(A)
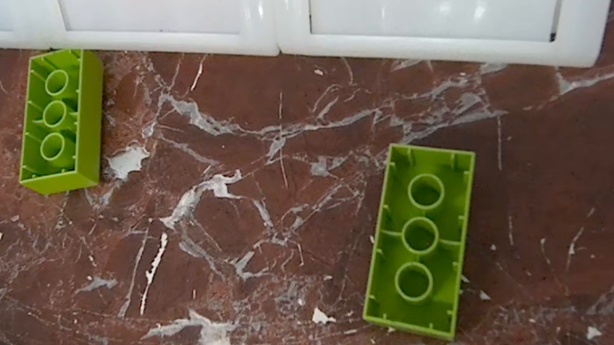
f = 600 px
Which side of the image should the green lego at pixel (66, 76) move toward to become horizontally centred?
right
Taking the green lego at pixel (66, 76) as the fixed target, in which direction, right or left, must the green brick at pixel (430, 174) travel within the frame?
left
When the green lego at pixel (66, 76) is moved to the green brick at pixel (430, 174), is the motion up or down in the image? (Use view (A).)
down
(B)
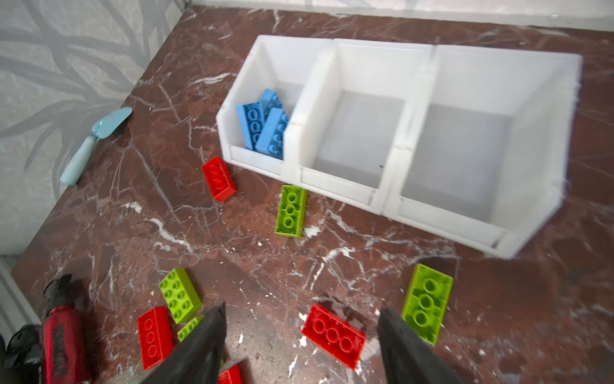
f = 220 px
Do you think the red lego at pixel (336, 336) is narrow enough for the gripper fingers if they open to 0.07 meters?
yes
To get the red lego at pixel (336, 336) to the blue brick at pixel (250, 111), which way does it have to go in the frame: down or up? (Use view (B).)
up
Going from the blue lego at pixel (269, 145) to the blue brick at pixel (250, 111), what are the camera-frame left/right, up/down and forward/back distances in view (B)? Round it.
left 0.03 meters; up 0.05 meters; forward 0.00 meters
